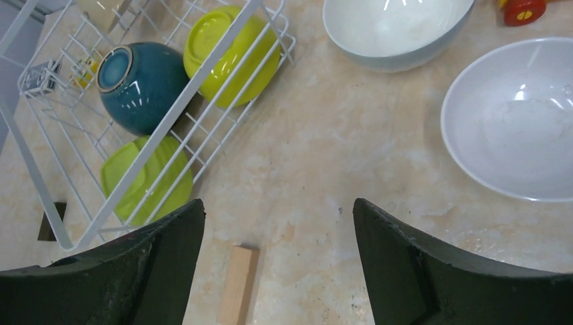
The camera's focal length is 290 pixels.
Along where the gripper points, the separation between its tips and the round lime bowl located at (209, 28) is 22 cm.
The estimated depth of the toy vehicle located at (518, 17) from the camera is 24 cm.
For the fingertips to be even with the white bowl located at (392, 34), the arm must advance 21 cm.
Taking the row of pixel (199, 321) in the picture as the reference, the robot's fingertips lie above it.
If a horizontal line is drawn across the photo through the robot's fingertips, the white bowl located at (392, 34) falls above it.
